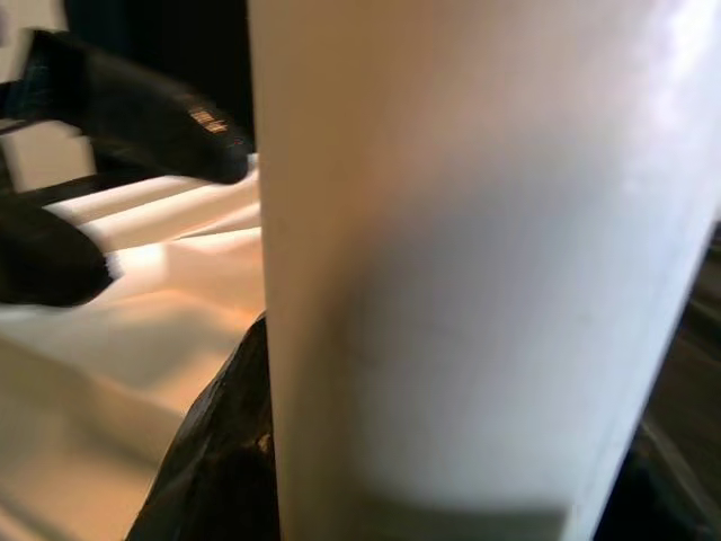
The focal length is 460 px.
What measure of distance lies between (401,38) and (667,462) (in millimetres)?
60

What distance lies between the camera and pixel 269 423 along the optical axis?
2.37 inches

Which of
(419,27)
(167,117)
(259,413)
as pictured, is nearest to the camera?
(419,27)

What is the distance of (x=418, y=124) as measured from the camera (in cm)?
4.4

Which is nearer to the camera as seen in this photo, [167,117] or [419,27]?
[419,27]

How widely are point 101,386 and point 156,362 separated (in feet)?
0.082

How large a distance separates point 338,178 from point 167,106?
8.9 cm

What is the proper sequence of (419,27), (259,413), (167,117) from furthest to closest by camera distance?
1. (167,117)
2. (259,413)
3. (419,27)

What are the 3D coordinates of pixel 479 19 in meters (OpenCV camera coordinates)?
(0.011, -0.022, 0.040)

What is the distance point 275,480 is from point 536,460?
0.034 m

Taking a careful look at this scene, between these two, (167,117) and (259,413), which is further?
(167,117)

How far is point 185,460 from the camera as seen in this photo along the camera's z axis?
0.058 m

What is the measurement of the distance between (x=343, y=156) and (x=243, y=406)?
37 mm

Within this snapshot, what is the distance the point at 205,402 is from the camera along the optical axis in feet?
0.212

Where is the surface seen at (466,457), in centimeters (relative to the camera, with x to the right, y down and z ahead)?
(1.2, 2.2, 5.2)

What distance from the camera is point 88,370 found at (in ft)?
0.632

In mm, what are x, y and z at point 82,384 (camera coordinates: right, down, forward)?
(-113, 49, 185)

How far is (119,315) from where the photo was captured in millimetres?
238

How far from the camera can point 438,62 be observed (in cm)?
4.1

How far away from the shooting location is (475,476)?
0.174 feet

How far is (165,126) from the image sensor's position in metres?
0.118
